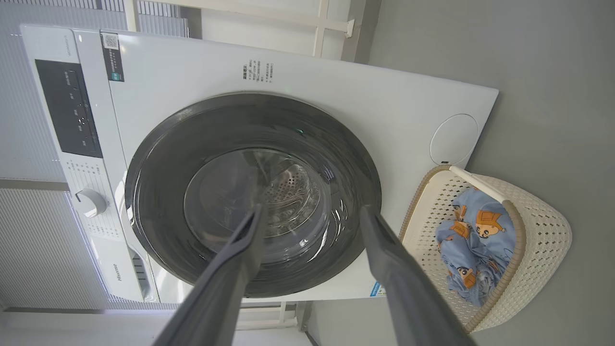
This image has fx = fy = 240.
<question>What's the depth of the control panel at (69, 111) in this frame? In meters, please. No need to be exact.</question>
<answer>0.39 meters from the camera.</answer>
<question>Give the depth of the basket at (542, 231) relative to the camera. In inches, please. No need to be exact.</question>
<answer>The depth is 12 inches.</answer>
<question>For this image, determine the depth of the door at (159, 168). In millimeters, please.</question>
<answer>Maybe 378 millimeters.</answer>
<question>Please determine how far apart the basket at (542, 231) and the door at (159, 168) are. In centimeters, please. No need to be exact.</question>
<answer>Looks like 57 centimeters.</answer>
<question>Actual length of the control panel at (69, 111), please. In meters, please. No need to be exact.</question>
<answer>Best guess, 0.16 meters.</answer>
